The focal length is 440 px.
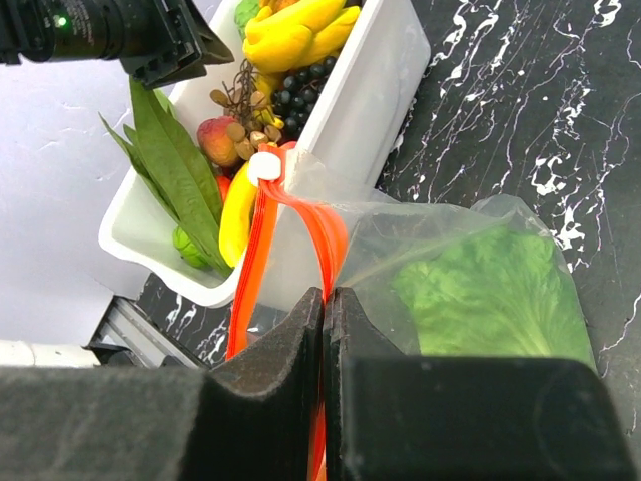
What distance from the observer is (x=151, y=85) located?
0.455m

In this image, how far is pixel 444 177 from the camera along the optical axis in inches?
18.04

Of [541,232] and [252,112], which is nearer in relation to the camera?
[541,232]

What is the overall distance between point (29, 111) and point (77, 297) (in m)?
0.294

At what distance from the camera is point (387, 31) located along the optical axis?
44.6 cm

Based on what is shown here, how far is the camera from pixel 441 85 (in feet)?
1.685

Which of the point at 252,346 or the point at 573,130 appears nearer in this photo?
the point at 252,346

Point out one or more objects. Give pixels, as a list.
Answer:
- zipper (269, 230)

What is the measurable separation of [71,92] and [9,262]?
26.5 cm

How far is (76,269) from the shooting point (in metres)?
0.728

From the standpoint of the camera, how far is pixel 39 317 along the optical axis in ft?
2.331

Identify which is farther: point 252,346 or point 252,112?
point 252,112

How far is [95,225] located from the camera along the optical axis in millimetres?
729

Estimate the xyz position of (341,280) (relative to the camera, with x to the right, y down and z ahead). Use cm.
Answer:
(0.7, 1.2, 13.5)

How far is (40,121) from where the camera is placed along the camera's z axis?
25.34 inches

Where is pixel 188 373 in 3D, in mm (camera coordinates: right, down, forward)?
(-12, 12, 40)

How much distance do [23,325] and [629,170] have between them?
0.822m

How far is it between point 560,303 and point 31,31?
441mm
